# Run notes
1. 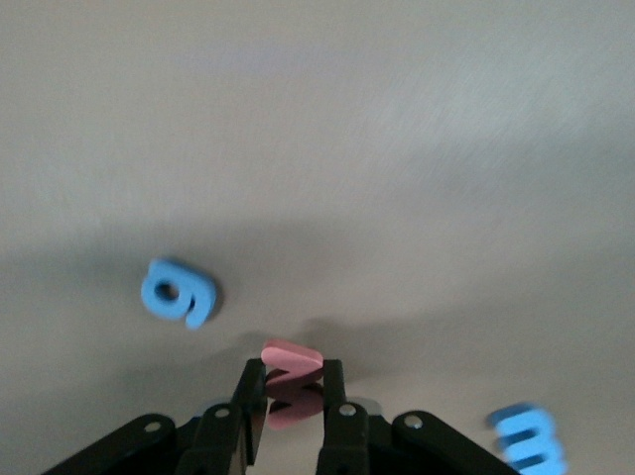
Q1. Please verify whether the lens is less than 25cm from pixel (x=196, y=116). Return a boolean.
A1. true

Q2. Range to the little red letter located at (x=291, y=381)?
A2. Its depth is about 15cm.

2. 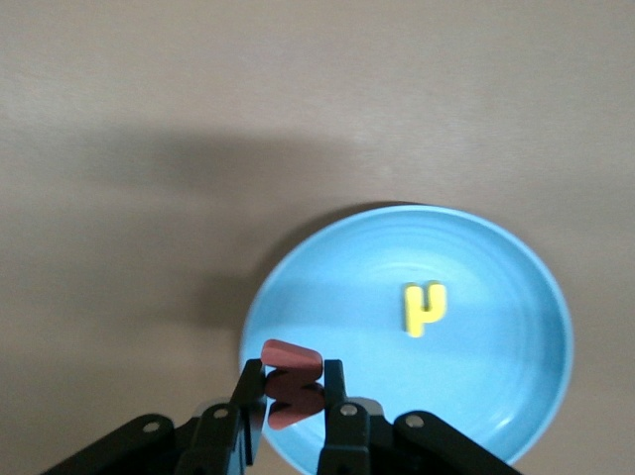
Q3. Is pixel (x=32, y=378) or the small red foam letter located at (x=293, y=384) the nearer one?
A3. Pretty sure it's the small red foam letter located at (x=293, y=384).

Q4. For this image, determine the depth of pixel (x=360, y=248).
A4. The camera is 23cm from pixel (x=360, y=248).

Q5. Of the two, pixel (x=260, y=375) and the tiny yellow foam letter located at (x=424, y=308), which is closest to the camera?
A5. Pixel (x=260, y=375) is nearer.

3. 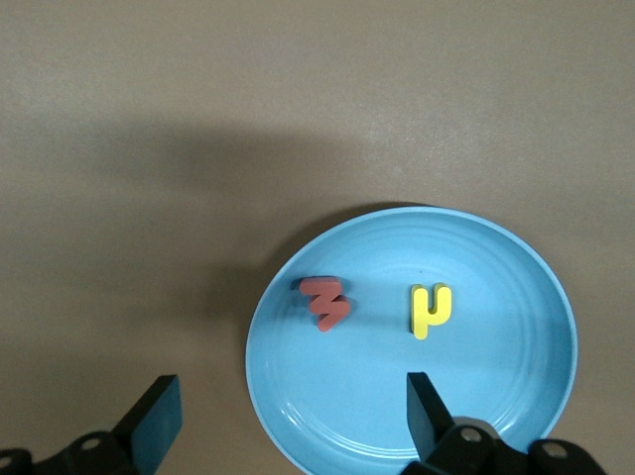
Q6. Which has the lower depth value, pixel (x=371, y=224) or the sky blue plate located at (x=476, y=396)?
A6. Pixel (x=371, y=224) is nearer.

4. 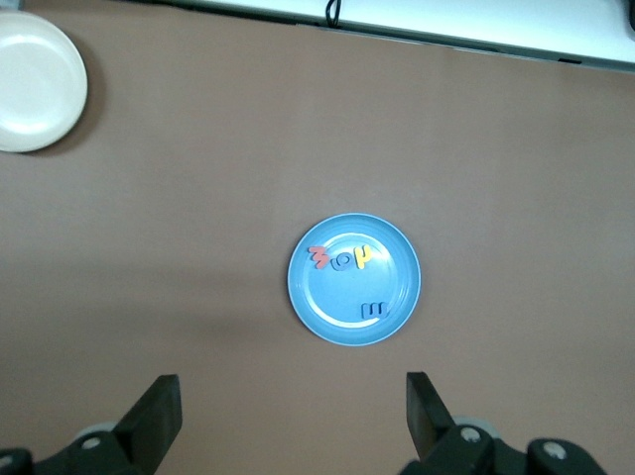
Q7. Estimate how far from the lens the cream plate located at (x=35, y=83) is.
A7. Depth: 56cm.

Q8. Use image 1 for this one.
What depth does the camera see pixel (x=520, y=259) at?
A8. Its depth is about 18cm.

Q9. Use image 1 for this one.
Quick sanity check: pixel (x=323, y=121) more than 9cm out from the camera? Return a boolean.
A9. true

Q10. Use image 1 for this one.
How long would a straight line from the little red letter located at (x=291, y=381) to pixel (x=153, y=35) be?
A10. About 16cm apart.

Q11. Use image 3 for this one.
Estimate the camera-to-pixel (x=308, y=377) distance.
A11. It's roughly 25cm from the lens.

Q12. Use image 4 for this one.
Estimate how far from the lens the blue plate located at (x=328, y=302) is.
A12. 58cm or so.

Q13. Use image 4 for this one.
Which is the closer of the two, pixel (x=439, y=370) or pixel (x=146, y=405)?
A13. That's pixel (x=146, y=405).

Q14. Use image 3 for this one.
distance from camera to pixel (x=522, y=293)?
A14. Depth: 23cm.

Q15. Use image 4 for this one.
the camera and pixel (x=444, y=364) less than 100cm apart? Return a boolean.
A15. true

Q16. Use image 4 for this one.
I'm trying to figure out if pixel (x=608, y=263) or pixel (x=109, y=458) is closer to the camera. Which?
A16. That would be pixel (x=109, y=458).

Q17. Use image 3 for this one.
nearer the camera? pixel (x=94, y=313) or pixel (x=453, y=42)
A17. Pixel (x=453, y=42) is nearer the lens.

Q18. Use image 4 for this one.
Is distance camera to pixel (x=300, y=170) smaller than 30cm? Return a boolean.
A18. false

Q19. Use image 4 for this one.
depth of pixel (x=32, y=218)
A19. 57cm, roughly.

